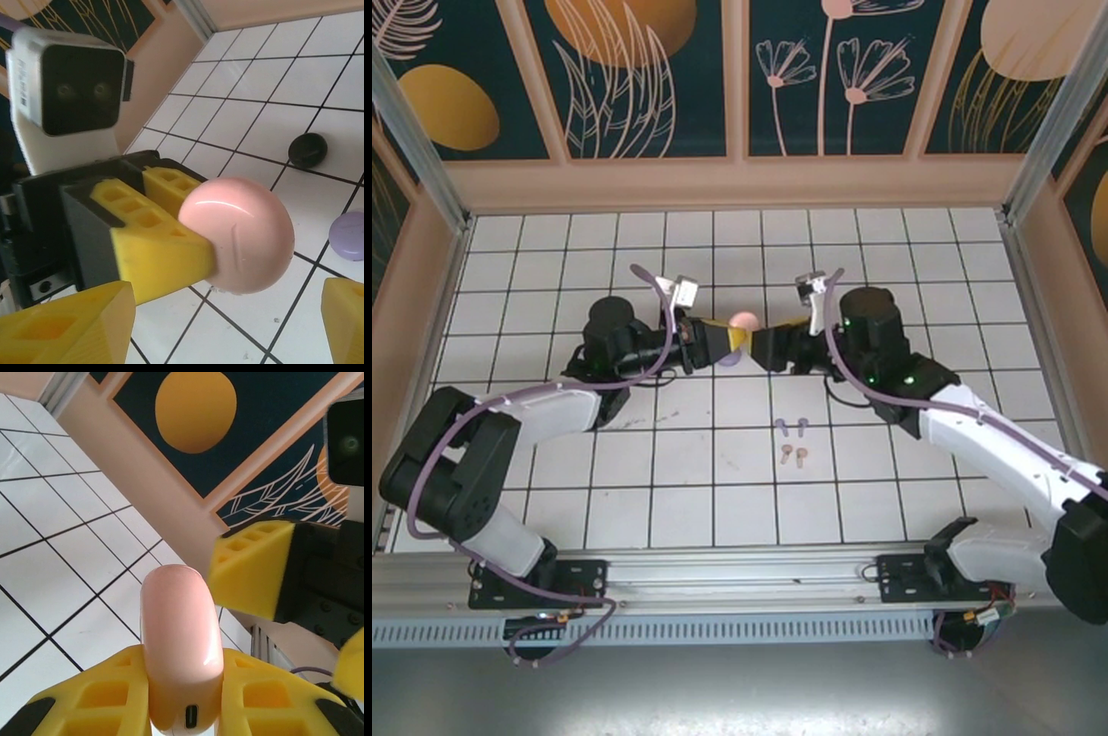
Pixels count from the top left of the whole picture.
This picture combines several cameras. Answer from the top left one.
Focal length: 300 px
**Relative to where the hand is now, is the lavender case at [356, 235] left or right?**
right

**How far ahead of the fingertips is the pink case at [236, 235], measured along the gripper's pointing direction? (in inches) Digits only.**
0.9

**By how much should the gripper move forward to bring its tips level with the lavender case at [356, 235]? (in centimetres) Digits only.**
16.5

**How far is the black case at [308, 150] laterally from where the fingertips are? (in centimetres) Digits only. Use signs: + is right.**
10.5

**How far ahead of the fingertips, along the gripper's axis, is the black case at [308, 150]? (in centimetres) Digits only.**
28.1

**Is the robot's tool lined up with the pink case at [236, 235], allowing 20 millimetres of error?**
Yes

